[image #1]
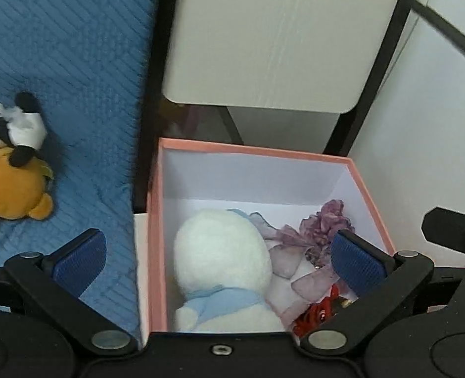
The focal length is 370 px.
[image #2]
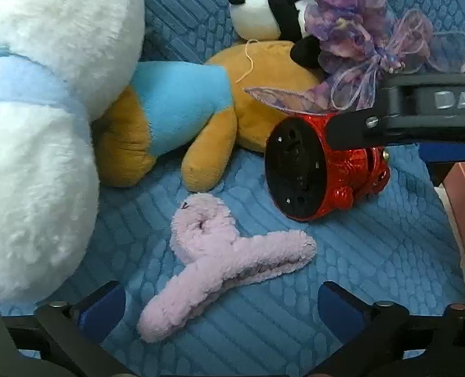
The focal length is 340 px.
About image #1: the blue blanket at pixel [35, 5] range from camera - 0.36 m.
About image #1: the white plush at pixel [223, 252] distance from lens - 0.41 m.
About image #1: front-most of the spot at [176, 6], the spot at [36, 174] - The spot at [176, 6].
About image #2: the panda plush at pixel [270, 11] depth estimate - 0.26 m.
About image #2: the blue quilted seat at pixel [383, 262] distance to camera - 0.24 m.
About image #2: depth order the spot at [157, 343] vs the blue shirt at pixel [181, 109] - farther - The blue shirt at pixel [181, 109].
